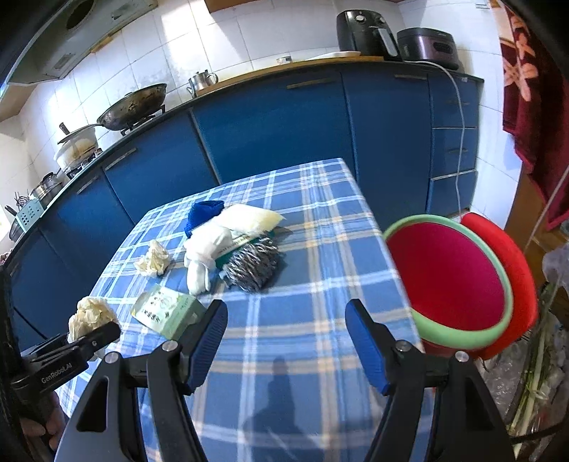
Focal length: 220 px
What's the z-distance of pixel (149, 96) from the camera, in cm?

56.1

is the camera less than 20 cm away from pixel (180, 246)
Reply YES or NO.

NO

I wonder if pixel (125, 256) is further away from the camera than pixel (315, 148). Reply YES or NO.

NO

Tell me if pixel (169, 246) is beyond 10 cm from the camera. Reply YES or NO.

YES

